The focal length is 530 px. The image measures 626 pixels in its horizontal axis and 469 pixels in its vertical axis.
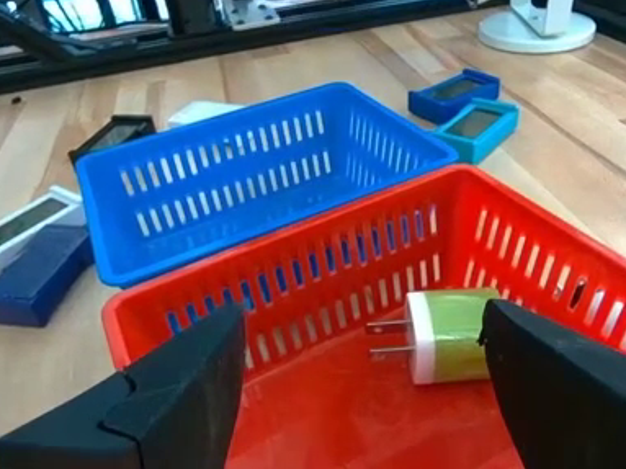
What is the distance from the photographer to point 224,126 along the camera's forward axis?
295 mm

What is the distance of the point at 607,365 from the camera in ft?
0.243

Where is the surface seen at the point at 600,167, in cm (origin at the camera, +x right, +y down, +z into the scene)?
(17.5, -4.1, 31.9)

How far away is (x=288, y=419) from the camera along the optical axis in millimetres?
202

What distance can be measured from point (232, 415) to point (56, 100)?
1.678ft

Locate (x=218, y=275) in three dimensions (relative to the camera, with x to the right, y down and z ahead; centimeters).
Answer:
(-3.4, 1.5, 19.5)

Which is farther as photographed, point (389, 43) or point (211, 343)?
point (389, 43)

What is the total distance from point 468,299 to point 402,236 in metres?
0.044

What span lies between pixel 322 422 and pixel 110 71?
19.10 inches

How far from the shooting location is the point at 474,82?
39.9cm

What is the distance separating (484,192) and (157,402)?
17.7 cm

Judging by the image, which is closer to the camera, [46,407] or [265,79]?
[46,407]

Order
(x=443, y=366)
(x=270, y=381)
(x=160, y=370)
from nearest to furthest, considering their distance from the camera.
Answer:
(x=160, y=370) → (x=443, y=366) → (x=270, y=381)

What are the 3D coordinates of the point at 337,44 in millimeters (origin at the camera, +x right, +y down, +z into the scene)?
(26, -197, 557)

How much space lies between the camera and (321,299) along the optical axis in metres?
0.221

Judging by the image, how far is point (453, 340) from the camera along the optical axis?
190 mm

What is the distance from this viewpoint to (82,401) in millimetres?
66

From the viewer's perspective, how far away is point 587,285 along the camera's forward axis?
7.07 inches

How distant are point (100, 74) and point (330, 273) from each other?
449mm

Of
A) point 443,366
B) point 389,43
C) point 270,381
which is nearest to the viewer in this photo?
point 443,366

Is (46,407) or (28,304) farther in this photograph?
(28,304)

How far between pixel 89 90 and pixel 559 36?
0.446 metres

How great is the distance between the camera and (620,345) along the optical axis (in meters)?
0.172
